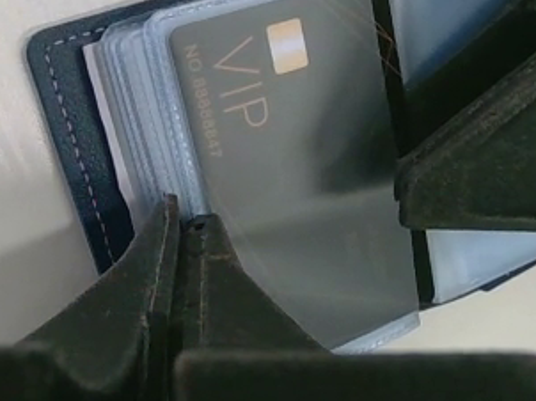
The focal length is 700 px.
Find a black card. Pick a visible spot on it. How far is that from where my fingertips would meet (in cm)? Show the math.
Where the fingertips would meet: at (196, 231), depth: about 14.9 cm
Black card: at (290, 82), depth: about 15.2 cm
Ahead = object depth - fingertip depth = 15.2 - 14.9 = 0.3 cm
Right of the fingertips: about 2.0 cm
Down from the fingertips: about -3.2 cm
Straight-line distance = sqrt(ahead^2 + right^2 + down^2) = sqrt(0.3^2 + 2.0^2 + (-3.2)^2) = 3.8 cm
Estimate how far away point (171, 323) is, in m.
0.085
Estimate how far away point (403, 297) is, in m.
0.175
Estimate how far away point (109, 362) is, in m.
0.070
